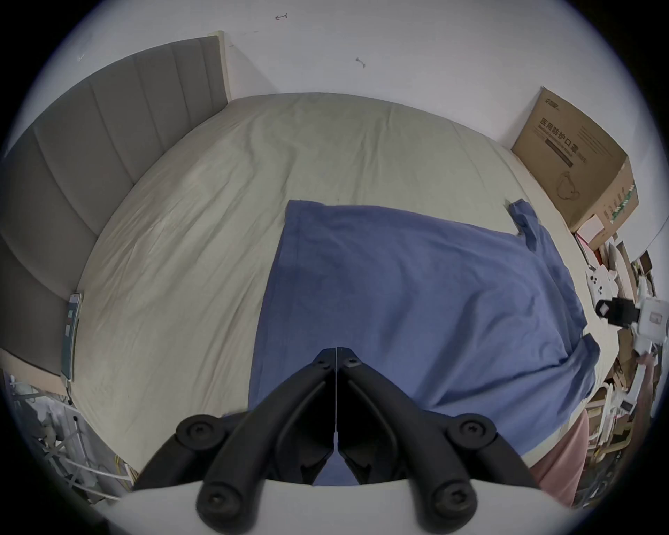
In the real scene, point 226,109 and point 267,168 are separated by 575 millimetres, point to point.
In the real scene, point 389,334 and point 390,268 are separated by 75 millimetres, point to point.
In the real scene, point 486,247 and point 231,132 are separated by 617 millimetres, point to point.
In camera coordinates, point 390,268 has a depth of 222 millimetres.
